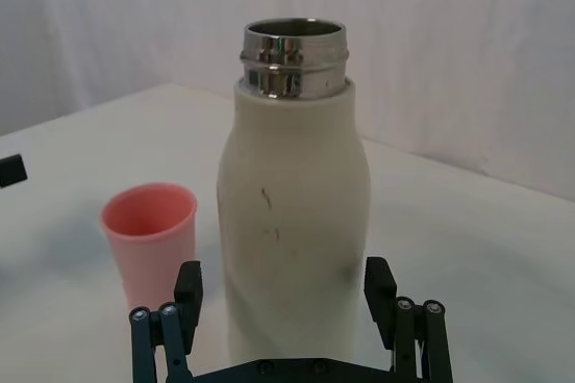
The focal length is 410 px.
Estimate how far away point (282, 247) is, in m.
0.161
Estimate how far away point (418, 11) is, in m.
0.467
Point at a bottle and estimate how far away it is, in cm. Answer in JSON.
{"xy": [293, 172], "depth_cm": 15.2}
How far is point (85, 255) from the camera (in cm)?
37.2
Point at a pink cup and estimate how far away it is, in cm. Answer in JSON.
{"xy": [147, 222], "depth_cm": 32.7}
